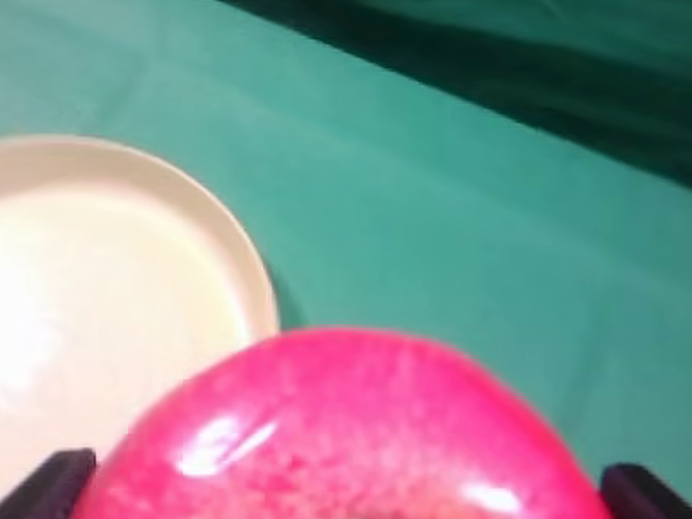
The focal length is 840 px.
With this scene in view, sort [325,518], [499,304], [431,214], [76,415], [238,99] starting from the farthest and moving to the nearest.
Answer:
[238,99]
[431,214]
[499,304]
[76,415]
[325,518]

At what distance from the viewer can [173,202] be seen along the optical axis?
34.0 cm

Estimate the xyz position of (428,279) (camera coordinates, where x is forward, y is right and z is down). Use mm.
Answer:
(334, 33, 8)

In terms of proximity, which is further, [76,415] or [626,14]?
[626,14]

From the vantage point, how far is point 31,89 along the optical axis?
385 mm

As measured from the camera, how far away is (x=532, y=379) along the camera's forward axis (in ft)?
1.025

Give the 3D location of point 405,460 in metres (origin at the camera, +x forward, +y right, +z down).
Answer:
(0.088, 0.006, 0.021)

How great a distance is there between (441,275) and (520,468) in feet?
0.809

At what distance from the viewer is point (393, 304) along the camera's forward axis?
32.8 centimetres

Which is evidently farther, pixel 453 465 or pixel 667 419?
pixel 667 419

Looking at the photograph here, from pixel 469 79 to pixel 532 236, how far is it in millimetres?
93

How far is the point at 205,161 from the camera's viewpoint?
0.365 meters

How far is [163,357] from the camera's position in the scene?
0.313m

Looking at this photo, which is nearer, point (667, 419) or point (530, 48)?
point (667, 419)

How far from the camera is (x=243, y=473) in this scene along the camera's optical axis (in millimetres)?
86

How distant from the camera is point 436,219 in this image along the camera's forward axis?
349mm

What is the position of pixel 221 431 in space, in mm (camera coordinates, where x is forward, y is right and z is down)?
(90, -13, 18)

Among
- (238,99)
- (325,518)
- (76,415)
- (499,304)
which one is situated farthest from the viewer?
(238,99)

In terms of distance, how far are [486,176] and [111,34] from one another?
18.9cm

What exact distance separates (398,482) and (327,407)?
11 millimetres

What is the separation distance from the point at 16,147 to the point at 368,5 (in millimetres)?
177

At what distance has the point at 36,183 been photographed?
0.351m

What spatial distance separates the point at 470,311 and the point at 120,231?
0.473ft
